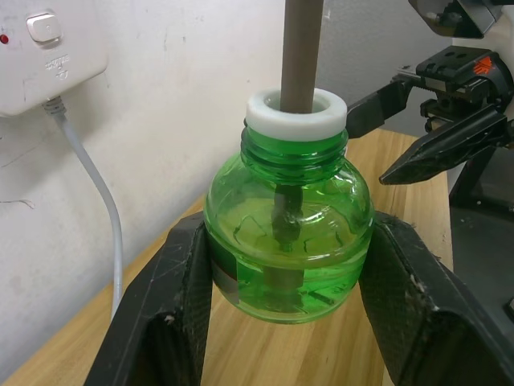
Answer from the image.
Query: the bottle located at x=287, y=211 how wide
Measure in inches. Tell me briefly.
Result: Width-wise, the bottle located at x=287, y=211 comes in at 1.6 inches.
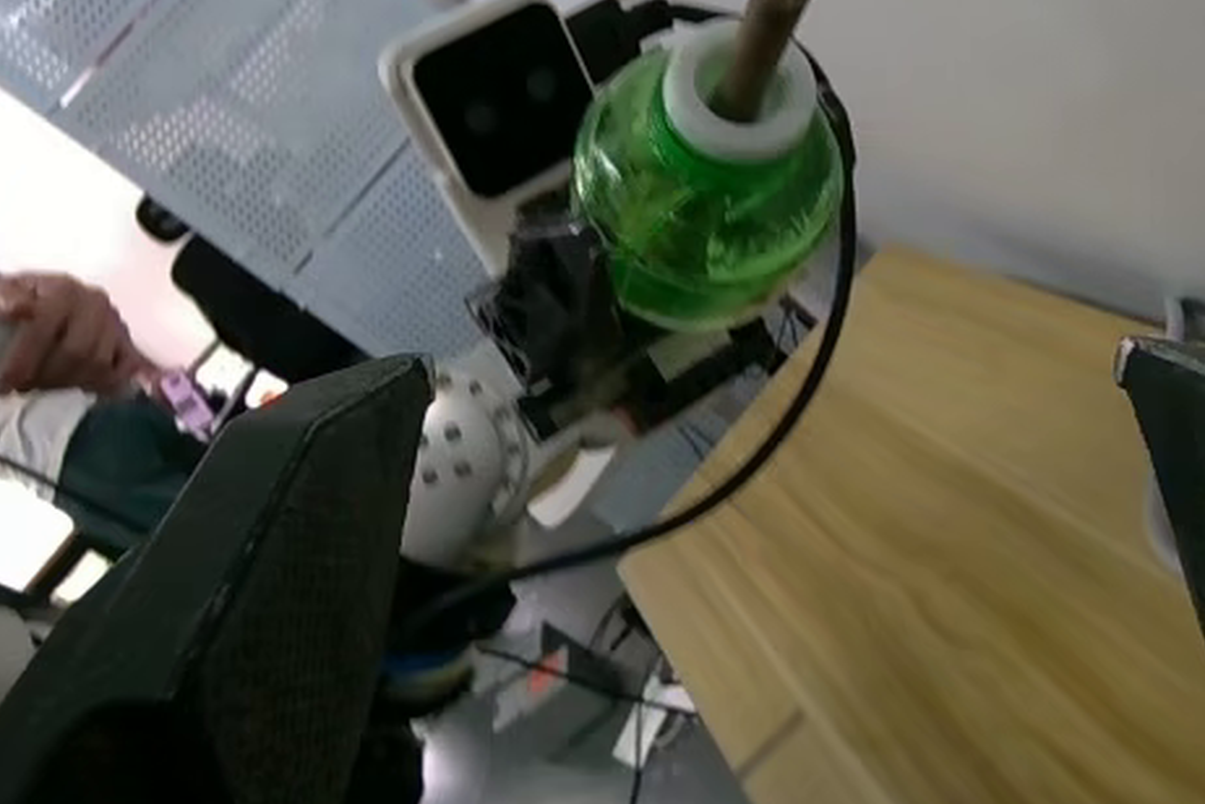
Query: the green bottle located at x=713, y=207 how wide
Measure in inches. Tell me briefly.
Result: Width-wise, the green bottle located at x=713, y=207 comes in at 1.5 inches.
